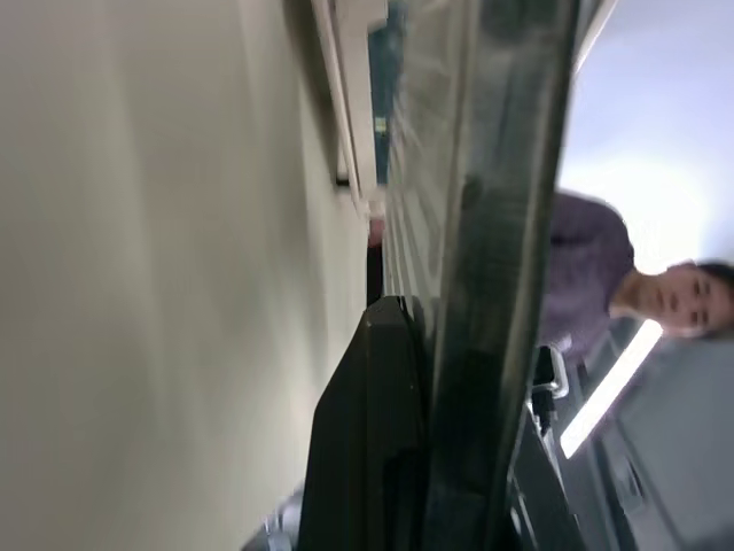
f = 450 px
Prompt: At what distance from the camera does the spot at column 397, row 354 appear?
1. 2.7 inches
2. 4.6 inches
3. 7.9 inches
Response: 1.

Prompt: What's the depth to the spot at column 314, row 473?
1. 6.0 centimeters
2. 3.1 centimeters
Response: 1.

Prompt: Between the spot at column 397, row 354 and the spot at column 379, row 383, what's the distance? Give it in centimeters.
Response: 0.6 centimeters

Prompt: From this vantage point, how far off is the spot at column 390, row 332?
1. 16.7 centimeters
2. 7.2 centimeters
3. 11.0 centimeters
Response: 2.

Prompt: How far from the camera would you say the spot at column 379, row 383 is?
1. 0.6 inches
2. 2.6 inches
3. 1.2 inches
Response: 2.

